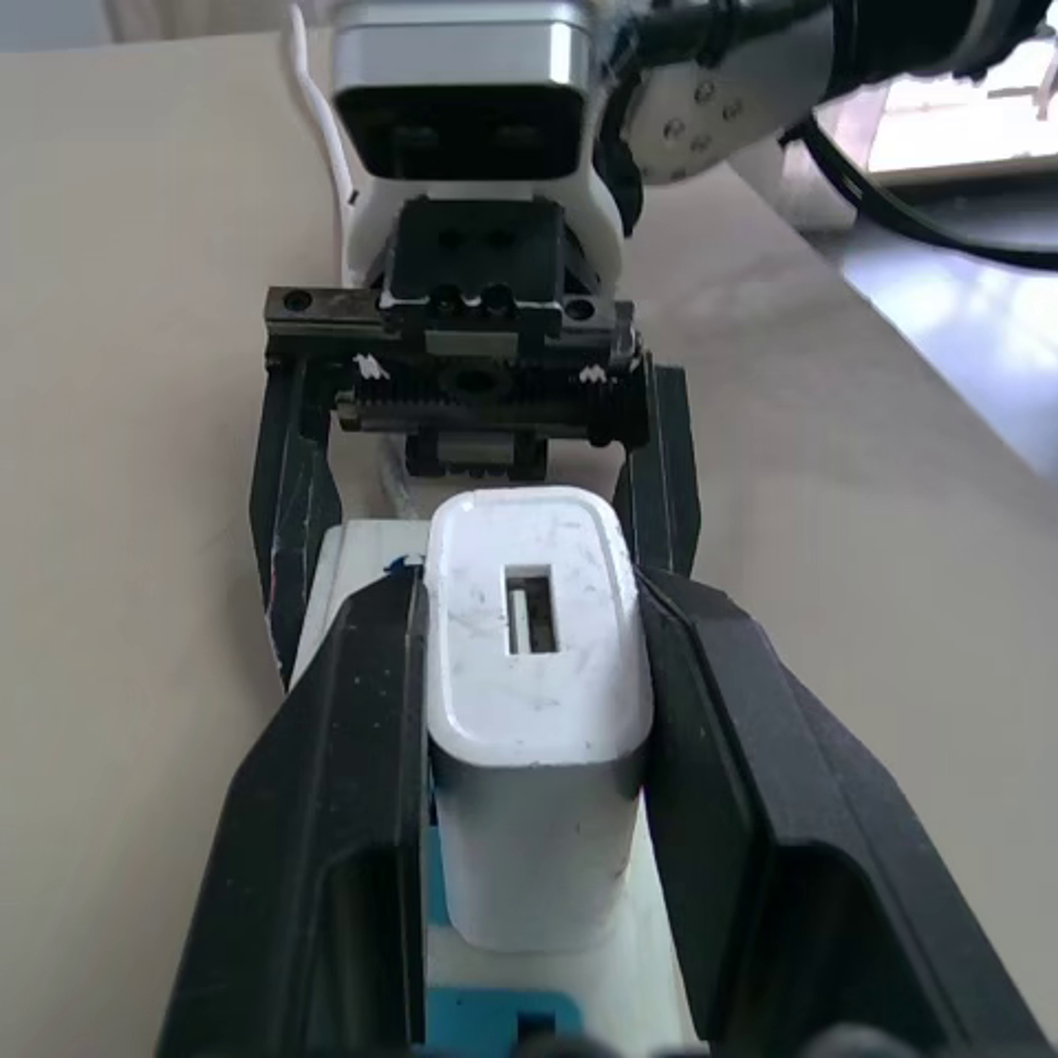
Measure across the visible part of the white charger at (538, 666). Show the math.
Real span ≈ 5.6 cm
Edges: (536, 488), (543, 953)
Apparent span = √((543 − 536)² + (953 − 488)²) = 465 px
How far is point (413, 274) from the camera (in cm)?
16.8
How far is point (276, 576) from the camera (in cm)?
16.6
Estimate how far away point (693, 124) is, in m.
0.239
